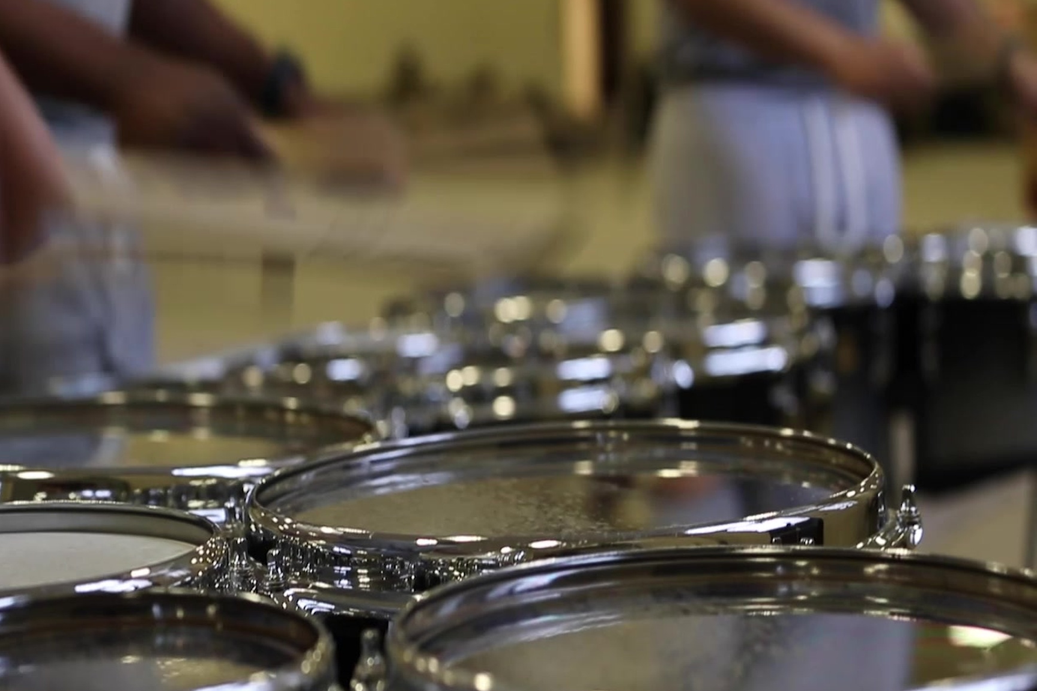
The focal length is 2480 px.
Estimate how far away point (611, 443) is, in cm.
148.1
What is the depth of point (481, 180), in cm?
195.8
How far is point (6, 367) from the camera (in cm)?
218.9
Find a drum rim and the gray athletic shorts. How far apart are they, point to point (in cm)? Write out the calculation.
Drum rim: at (505, 549), depth ≈ 119.7 cm
Gray athletic shorts: at (773, 165), depth ≈ 333.9 cm
Offset in the image plane ≈ 53.9 cm
Depth offset = 333.9 − 119.7 = 214.2 cm
Distance = √(offset in the image plane² + depth offset²) = √(53.9² + 214.2²) = 220.9 cm
